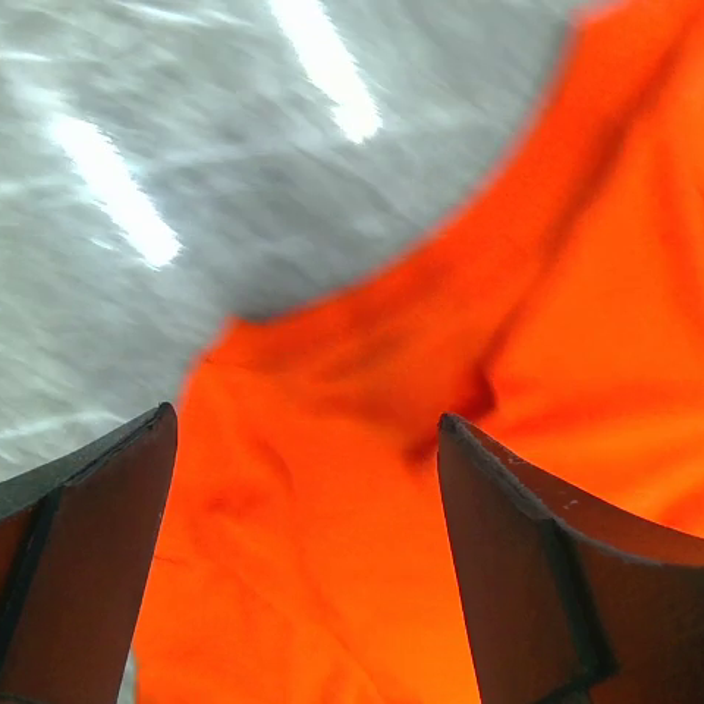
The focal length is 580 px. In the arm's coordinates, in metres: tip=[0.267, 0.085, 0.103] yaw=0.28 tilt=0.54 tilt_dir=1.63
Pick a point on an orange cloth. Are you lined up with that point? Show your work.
Orange cloth: pixel (602, 311)
Going straight down, the gripper lands at: (286, 318)
Offset right in the picture ≈ 0.133 m
Offset up in the picture ≈ 0.002 m
Picture right, in the arm's axes = (cos(yaw), sin(yaw)) = (cos(0.28), sin(0.28)) = (0.961, 0.276)
Picture up, in the arm's axes = (-sin(yaw), cos(yaw)) = (-0.276, 0.961)
Move = offset right × picture right + offset up × picture up = 0.133 × (0.961, 0.276) + 0.002 × (-0.276, 0.961) = (0.127, 0.039) m
Target = tip + move = (0.267, 0.085) + (0.127, 0.039) = (0.394, 0.124) m
Length of the move = √(0.127² + 0.039²) = 0.133 m
Lined up (within 0.02 m)? 0.133 ≥ 0.02, so no
